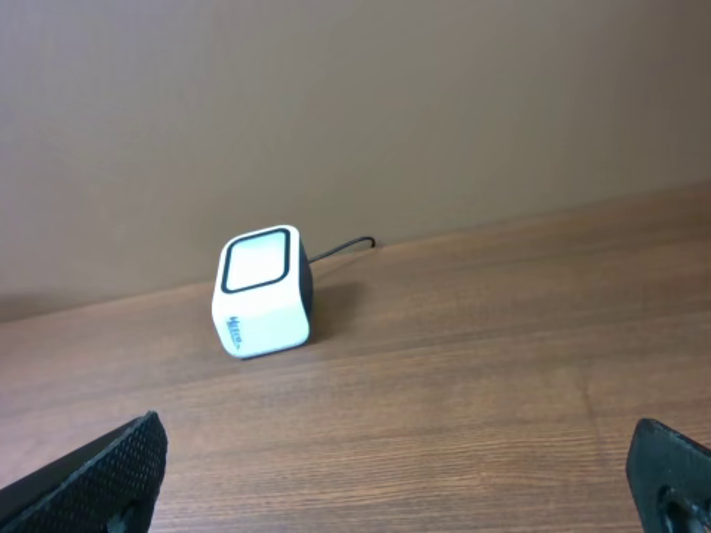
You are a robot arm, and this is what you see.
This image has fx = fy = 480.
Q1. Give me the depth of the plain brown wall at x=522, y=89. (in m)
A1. 0.523

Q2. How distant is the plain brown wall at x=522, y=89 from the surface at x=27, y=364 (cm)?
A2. 68.1

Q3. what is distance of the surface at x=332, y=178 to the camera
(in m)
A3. 0.608

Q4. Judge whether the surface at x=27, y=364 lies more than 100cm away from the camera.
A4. no

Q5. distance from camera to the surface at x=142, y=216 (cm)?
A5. 67.7

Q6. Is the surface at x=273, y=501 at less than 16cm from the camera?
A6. no

